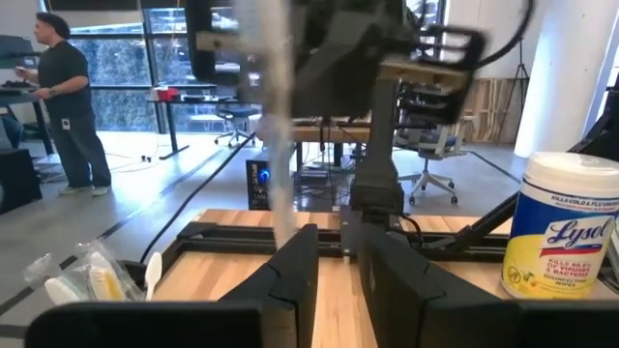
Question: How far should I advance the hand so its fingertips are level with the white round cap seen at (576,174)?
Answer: Around 262 millimeters to go.

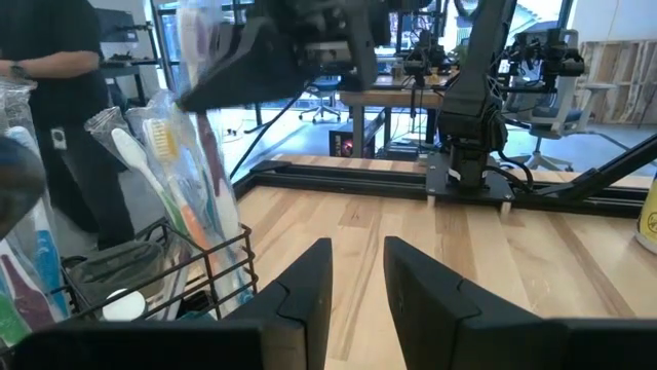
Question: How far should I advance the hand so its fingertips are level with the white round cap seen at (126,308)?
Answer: Around 67 millimeters to go.

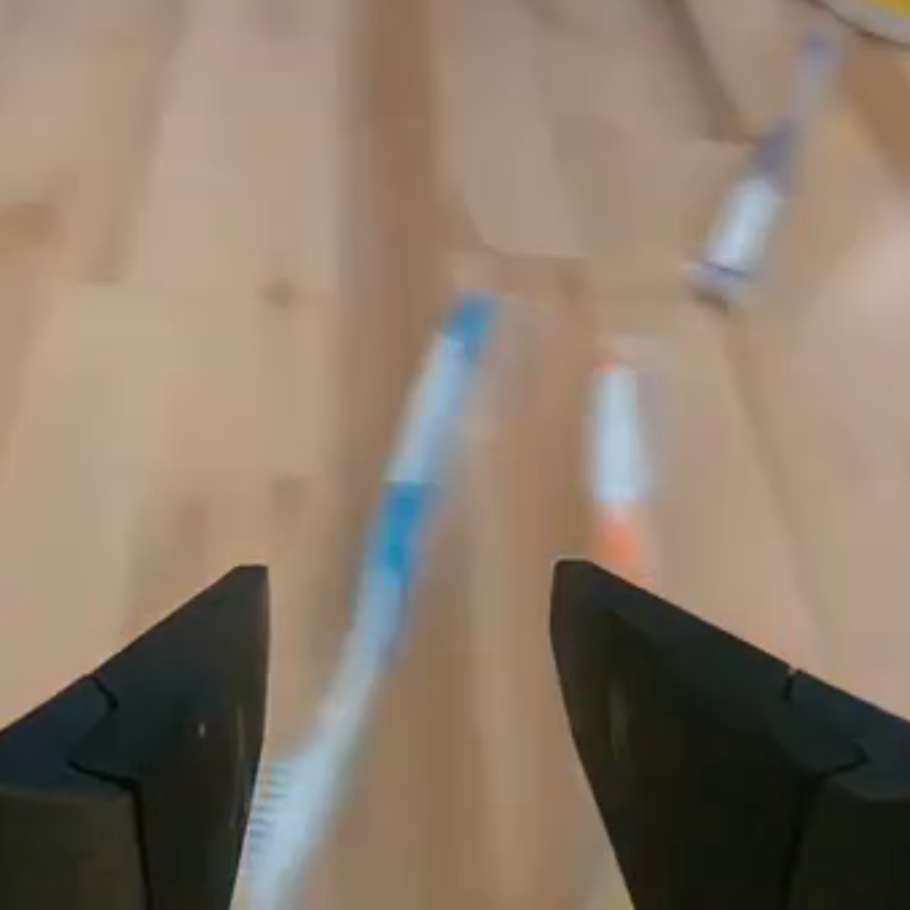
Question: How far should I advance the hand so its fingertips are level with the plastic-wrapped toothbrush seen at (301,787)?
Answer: Around 46 millimeters to go.

